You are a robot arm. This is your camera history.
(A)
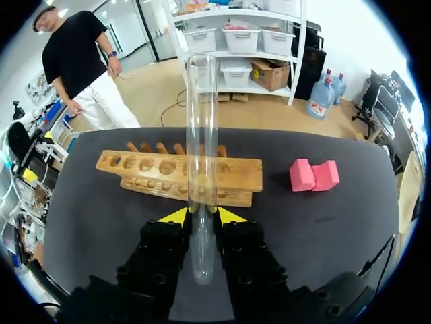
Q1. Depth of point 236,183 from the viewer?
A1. roughly 13.8cm

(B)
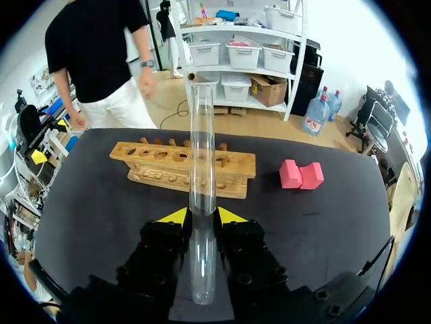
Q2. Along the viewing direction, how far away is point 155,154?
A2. roughly 20.7cm

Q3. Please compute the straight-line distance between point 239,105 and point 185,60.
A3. roughly 75.0cm

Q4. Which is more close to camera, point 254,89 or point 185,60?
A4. point 185,60

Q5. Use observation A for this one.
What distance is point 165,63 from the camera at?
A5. roughly 255.6cm

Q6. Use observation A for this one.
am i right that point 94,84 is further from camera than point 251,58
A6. no

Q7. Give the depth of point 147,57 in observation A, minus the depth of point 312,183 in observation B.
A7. 285.4cm

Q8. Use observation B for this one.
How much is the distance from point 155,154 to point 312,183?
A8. roughly 28.5cm

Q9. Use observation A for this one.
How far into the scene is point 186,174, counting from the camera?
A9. roughly 15.2cm

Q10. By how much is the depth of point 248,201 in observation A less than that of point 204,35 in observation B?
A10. 102.8cm

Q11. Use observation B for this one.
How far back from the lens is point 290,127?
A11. roughly 140.1cm

